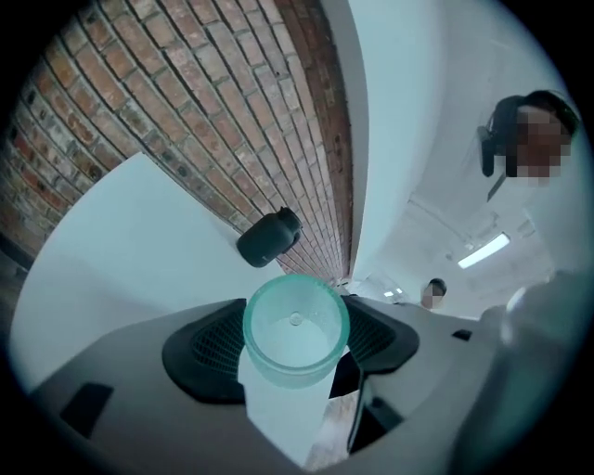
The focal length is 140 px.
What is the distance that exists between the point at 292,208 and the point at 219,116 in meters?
0.488

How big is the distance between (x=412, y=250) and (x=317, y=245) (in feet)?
9.713

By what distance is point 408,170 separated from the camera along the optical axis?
1067 millimetres

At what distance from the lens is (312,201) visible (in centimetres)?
75.0

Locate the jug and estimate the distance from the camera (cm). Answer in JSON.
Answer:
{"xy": [266, 236], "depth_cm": 42.5}

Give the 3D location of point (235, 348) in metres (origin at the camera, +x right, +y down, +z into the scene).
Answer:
(-0.037, 0.072, 0.069)

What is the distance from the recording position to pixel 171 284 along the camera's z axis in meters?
0.140

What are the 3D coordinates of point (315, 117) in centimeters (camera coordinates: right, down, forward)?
(7.7, -44.9, 44.5)

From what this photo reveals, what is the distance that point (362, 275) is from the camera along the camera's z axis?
3.282 meters

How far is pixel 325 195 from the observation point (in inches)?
30.81

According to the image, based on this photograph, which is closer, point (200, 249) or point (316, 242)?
point (200, 249)

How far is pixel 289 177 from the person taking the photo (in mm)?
563

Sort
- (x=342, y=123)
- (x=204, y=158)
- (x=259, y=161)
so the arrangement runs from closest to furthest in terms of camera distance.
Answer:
(x=204, y=158) < (x=259, y=161) < (x=342, y=123)

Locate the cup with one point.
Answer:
(294, 327)

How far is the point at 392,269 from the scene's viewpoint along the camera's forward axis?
2773 millimetres

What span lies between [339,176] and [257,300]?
81.8 centimetres

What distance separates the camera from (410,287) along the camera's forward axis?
8.083 feet

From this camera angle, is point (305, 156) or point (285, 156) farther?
point (305, 156)

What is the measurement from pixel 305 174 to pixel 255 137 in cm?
28.2
